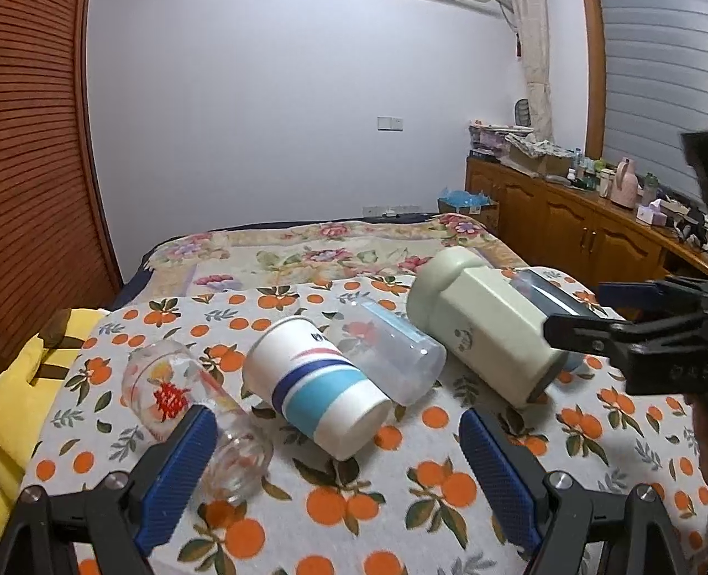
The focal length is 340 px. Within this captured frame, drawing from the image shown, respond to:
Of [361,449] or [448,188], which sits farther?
[448,188]

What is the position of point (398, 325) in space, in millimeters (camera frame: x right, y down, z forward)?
(33, 27, 247)

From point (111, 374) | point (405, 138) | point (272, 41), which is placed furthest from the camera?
point (405, 138)

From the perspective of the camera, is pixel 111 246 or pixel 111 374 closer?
pixel 111 374

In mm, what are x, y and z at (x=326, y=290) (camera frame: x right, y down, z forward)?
(-33, 4, 401)

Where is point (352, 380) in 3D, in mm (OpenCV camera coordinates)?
(-1, 55, 198)

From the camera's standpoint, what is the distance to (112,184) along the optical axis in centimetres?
168.0

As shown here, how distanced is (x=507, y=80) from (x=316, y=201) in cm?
169.6

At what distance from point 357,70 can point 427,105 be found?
51.3cm

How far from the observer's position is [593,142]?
1.51 m

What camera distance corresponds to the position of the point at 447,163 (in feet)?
7.28

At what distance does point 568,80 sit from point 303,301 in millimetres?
2268

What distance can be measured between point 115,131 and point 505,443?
2.32 metres

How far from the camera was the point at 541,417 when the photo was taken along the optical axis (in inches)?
9.12

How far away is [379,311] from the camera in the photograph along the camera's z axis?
10.35 inches

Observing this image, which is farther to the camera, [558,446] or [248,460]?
[558,446]

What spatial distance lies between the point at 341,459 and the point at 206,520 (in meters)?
0.10

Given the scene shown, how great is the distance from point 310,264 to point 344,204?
1.22m

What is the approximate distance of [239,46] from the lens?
5.029 ft

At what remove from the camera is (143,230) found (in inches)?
74.31

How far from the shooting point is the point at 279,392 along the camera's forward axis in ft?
0.66

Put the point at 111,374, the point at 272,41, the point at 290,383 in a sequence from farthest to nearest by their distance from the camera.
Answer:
the point at 272,41
the point at 111,374
the point at 290,383

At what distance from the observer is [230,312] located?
35.4cm
